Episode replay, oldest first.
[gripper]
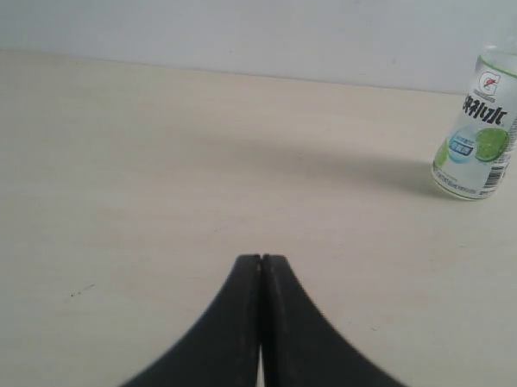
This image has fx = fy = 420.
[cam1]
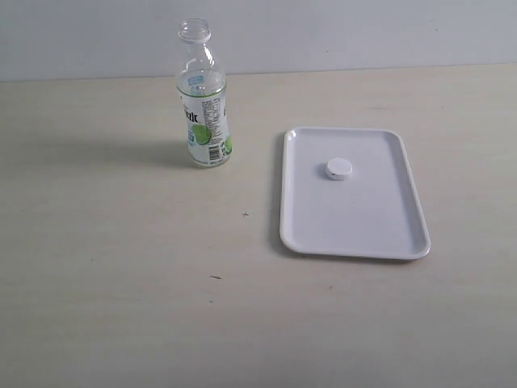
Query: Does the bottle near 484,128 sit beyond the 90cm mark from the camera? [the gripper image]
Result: No.
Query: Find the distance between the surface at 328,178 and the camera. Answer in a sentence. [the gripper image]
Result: Relative to the camera, the surface at 328,178 sits at a depth of 46.2cm.
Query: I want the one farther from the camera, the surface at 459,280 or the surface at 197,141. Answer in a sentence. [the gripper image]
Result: Comparing the surface at 197,141 and the surface at 459,280, the more distant object is the surface at 197,141.
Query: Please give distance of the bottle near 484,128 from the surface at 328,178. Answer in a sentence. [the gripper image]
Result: Between the bottle near 484,128 and the surface at 328,178, the distance is 15.7cm.
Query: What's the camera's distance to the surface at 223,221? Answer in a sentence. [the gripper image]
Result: Relative to the camera, the surface at 223,221 sits at a depth of 39.3cm.
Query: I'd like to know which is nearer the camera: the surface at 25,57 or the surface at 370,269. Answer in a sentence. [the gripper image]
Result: Between the surface at 25,57 and the surface at 370,269, the one closer to the camera is the surface at 370,269.
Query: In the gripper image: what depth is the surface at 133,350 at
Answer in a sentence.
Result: Judging by eye, the surface at 133,350 is 28.8cm from the camera.
